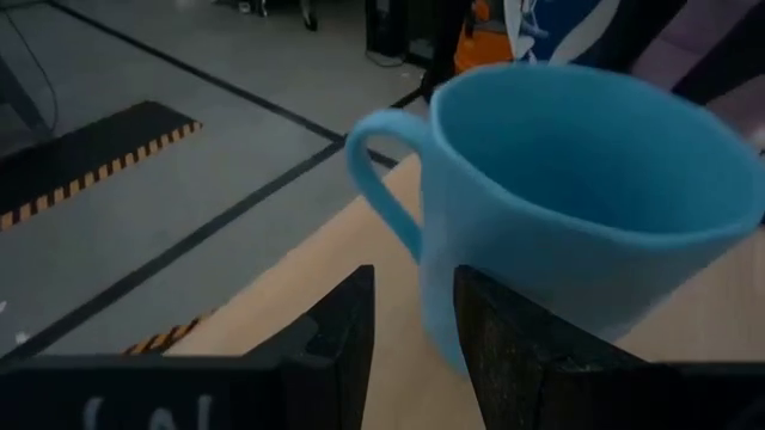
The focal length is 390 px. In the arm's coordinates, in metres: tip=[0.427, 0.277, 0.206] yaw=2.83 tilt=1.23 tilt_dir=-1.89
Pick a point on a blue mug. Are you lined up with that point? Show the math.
Blue mug: pixel (593, 191)
Going straight down, the gripper lands at: (408, 389)
Gap right in the image ≈ 0.072 m
Gap up in the image ≈ 0.051 m
Image right, in the arm's axes = (cos(yaw), sin(yaw)) = (cos(2.83), sin(2.83)) = (-0.952, 0.307)
Image up, in the arm's axes = (-sin(yaw), cos(yaw)) = (-0.307, -0.952)
Move = gap right × image right + gap up × image up = 0.072 × (-0.952, 0.307) + 0.051 × (-0.307, -0.952) = (-0.084, -0.026) m
New position = tip + move = (0.427, 0.277) + (-0.084, -0.026) = (0.343, 0.251) m
Length of the move = √((-0.084)² + (-0.026)²) = 0.088 m
Lined up (within 0.02 m)? 0.088 ≥ 0.02, so no
